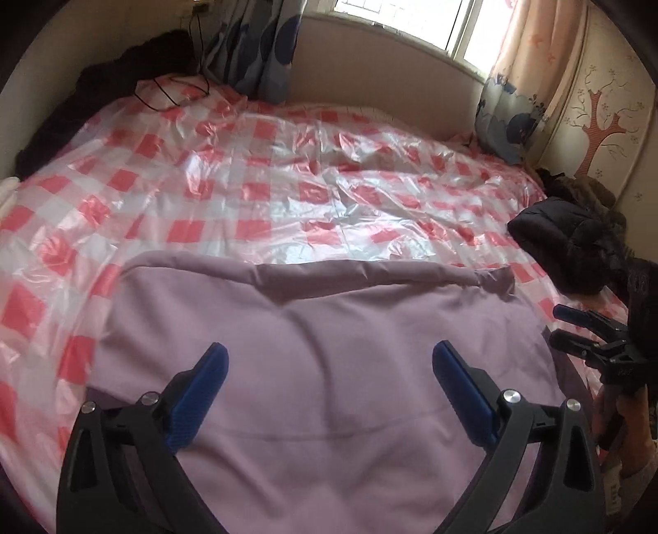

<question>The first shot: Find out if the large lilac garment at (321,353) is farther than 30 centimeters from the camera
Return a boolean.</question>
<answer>false</answer>
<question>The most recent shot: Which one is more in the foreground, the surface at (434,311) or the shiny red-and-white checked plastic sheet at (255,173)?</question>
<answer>the surface at (434,311)</answer>
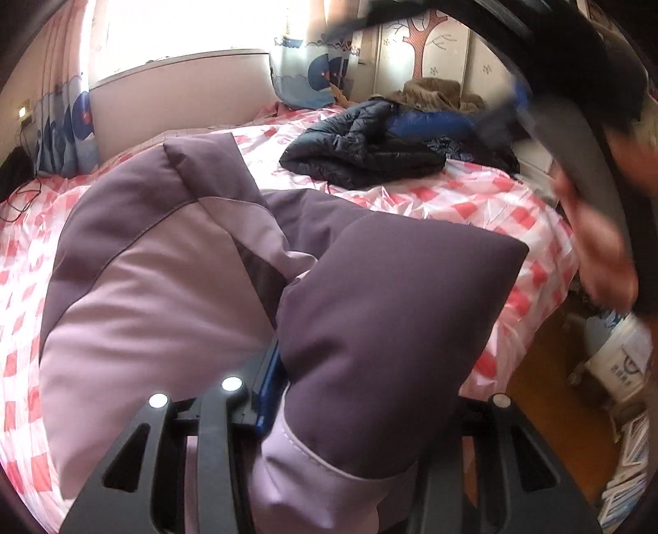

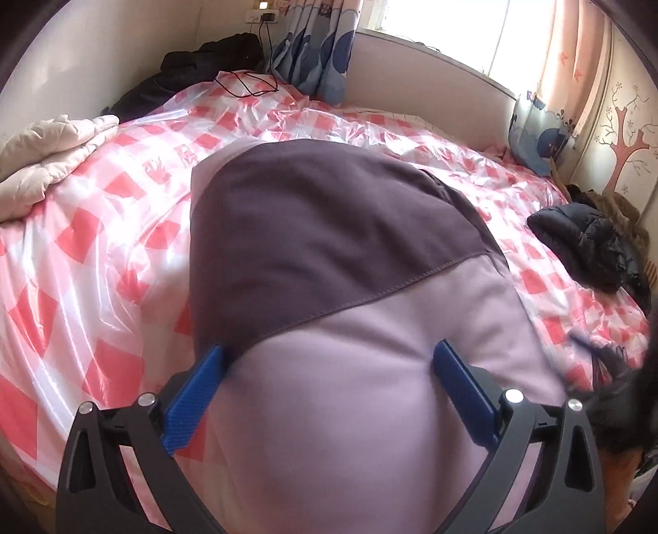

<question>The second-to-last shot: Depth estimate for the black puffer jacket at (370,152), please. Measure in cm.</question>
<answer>about 54.4 centimeters</answer>
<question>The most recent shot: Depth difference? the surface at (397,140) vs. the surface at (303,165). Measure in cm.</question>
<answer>about 55.9 centimeters</answer>
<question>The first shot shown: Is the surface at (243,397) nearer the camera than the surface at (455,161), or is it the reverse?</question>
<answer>the surface at (243,397)</answer>
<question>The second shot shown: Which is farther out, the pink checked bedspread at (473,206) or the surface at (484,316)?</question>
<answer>the pink checked bedspread at (473,206)</answer>
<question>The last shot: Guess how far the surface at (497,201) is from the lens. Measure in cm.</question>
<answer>about 64.3 centimeters</answer>
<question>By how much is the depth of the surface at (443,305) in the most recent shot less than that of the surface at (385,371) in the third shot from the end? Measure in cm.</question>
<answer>9.8 centimeters</answer>
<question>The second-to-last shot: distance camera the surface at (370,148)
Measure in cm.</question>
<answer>about 54.7 centimeters</answer>
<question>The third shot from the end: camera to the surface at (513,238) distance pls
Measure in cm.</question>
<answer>about 57.4 centimeters</answer>
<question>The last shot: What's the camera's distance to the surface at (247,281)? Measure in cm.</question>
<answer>about 11.6 centimeters</answer>
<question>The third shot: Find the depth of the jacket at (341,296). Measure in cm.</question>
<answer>about 11.7 centimeters</answer>
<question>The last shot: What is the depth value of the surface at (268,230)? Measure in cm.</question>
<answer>about 12.7 centimeters</answer>
